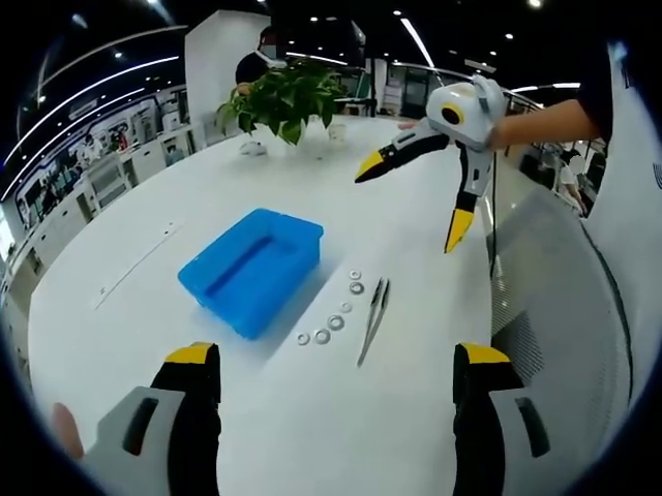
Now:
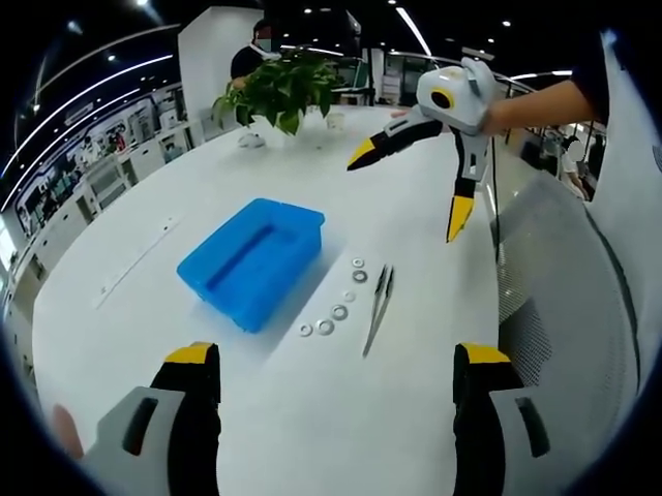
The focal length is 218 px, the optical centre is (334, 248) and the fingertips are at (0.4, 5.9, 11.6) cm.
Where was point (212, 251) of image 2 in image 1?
[213, 259]
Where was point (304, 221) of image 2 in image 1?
[303, 233]
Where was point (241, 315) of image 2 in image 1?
[240, 323]
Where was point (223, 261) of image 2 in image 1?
[223, 269]
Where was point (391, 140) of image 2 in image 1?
[399, 153]
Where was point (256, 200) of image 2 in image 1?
[256, 210]
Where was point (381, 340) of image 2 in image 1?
[377, 349]
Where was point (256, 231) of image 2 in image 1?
[255, 241]
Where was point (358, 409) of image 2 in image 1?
[353, 415]
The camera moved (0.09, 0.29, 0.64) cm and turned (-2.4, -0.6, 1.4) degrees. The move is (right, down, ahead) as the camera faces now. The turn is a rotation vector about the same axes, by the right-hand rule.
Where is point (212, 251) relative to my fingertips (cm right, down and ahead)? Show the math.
Same point in image 1: (213, 259)
Lens distortion: too large to triangulate
Depth ~ 25.4 cm
Right of the camera ~ -16.0 cm
Down from the camera ~ 0.4 cm
From the fingertips = (right, down, depth) - fingertips = (-16.0, 0.4, 25.4) - (0.4, 5.9, 11.6) = (-16.4, -5.5, 13.8) cm
Between the fingers? no
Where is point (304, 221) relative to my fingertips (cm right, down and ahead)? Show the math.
Same point in image 1: (303, 233)
Lens distortion: small
Without the rotation = (303, 233) rotated by (2.4, 0.6, -1.4) degrees = (305, 225)
Disparity in y = 225 - 221 = 4 px, too small to triangulate
Depth ~ 29.1 cm
Right of the camera = (x - centre x) * depth / focal length = (304 - 334) * 29.1 / 218 = -4.0 cm
Down from the camera = (y - centre y) * depth / focal length = (221 - 248) * 29.1 / 218 = -3.6 cm
From the fingertips = (right, down, depth) - fingertips = (-4.0, -3.6, 29.1) - (0.4, 5.9, 11.6) = (-4.4, -9.5, 17.5) cm
Between the fingers? no
